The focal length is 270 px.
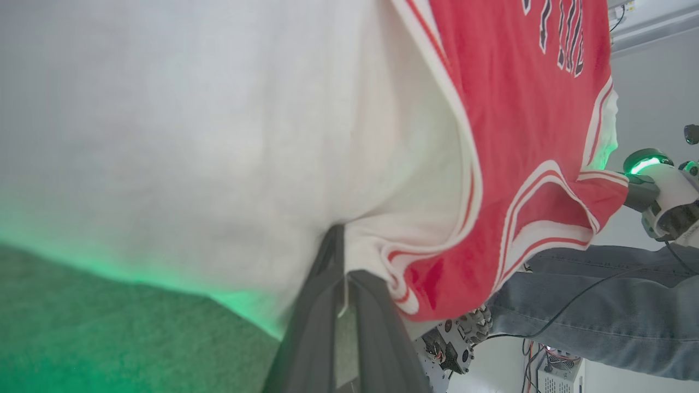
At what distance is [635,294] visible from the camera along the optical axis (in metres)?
0.538

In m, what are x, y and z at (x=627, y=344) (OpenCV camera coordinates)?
(0.571, 0.279, 0.511)

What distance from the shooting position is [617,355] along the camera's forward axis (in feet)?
1.712

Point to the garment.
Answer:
(519,109)

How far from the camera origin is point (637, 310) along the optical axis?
521mm

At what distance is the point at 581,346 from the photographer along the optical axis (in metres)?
0.558

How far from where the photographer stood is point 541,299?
626 millimetres

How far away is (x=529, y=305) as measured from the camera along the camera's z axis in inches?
24.91

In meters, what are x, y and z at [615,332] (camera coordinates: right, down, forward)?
(0.554, 0.258, 0.525)

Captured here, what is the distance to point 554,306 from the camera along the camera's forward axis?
60.5 cm

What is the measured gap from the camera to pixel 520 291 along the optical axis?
66.2 cm
